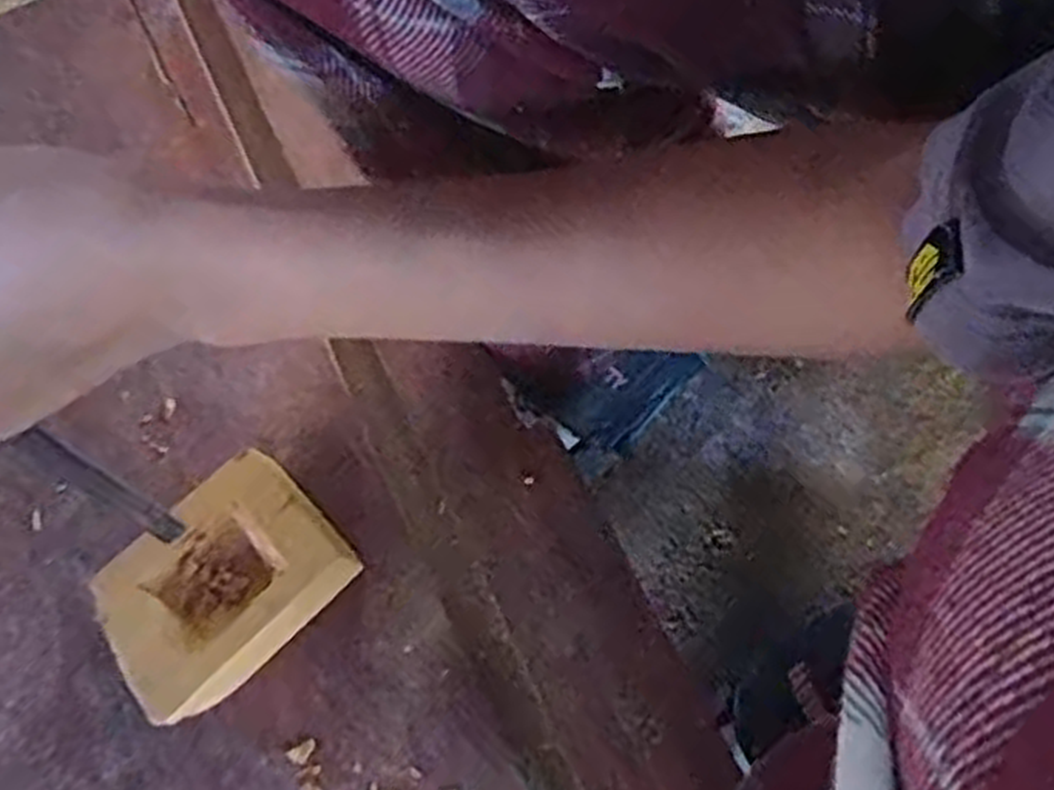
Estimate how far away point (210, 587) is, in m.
0.353
